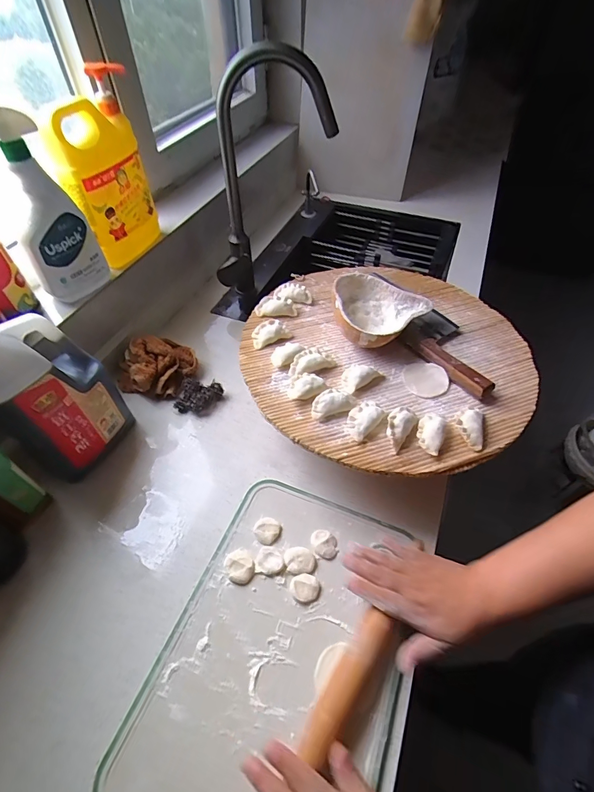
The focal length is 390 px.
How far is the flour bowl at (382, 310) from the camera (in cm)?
56.6
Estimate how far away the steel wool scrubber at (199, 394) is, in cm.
64.7
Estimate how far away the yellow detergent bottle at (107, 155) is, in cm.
62.7
